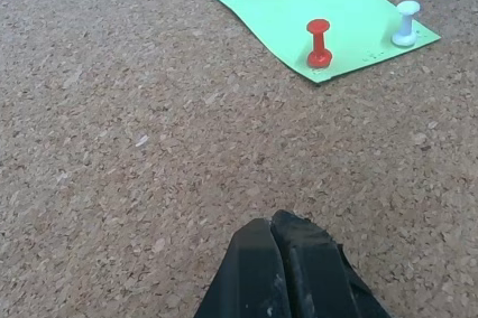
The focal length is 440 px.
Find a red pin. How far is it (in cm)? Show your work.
Location: (318, 41)
Edges: (318, 19), (320, 67)
Size in pixels = sqrt((320 - 318)^2 + (67 - 19)^2) = 48 px
Physical size ≈ 1.4 cm
Depth = focal length * physical size / size in pixels = 440 * 1.4 / 48 = 12.8 cm
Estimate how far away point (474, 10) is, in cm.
15.4
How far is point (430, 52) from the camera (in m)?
0.142
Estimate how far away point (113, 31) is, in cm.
16.3
